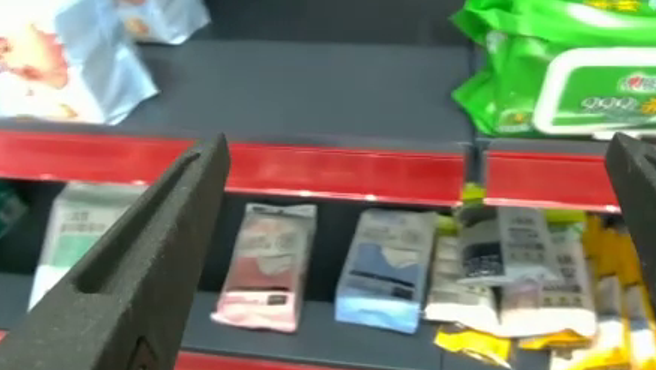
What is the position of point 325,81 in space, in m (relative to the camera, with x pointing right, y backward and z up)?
(-0.001, -0.420, 0.088)

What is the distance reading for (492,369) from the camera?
24.80 inches

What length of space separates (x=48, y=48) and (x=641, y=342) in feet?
2.201

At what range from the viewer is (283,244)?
2.507 feet

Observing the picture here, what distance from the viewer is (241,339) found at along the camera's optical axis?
0.717m

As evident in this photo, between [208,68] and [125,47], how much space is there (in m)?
0.077

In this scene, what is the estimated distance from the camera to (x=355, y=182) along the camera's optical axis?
0.370 meters

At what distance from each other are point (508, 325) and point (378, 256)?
201 mm

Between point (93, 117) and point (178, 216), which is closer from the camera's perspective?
point (178, 216)

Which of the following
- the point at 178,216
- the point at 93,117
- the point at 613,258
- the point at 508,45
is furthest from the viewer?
the point at 613,258

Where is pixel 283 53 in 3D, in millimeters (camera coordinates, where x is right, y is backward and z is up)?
(-41, -463, 123)

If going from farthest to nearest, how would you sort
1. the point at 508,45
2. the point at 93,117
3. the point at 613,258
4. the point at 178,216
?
1. the point at 613,258
2. the point at 93,117
3. the point at 508,45
4. the point at 178,216

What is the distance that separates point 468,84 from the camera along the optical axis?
0.349 metres

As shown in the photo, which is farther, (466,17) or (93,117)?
(93,117)

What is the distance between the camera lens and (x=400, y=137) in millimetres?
355

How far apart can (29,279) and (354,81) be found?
0.703m

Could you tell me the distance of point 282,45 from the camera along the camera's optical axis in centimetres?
47.3

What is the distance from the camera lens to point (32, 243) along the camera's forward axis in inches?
35.53

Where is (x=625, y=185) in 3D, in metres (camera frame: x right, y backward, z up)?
(0.073, -0.114, 0.000)

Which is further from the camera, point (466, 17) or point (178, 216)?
point (466, 17)

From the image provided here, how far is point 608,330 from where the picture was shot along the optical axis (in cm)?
57.7

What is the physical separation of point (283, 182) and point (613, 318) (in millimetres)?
468

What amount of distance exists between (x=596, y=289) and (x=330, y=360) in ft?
1.207
